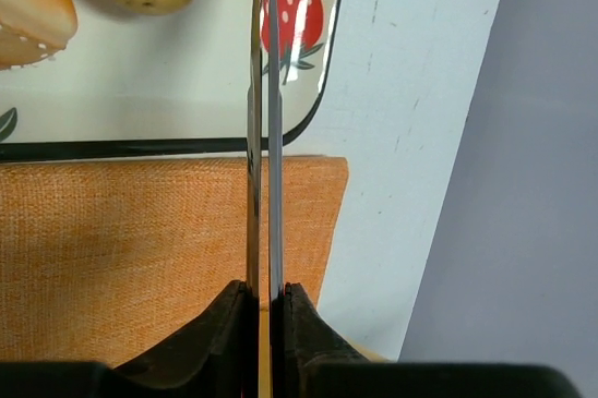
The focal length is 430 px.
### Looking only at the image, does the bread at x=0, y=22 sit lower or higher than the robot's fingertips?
Higher

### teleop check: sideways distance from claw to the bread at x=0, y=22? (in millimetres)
65 mm left

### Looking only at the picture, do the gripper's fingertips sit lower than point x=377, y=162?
Yes

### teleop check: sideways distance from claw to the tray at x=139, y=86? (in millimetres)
57 mm left

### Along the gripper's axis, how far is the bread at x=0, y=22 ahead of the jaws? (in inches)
Approx. 1.1 in

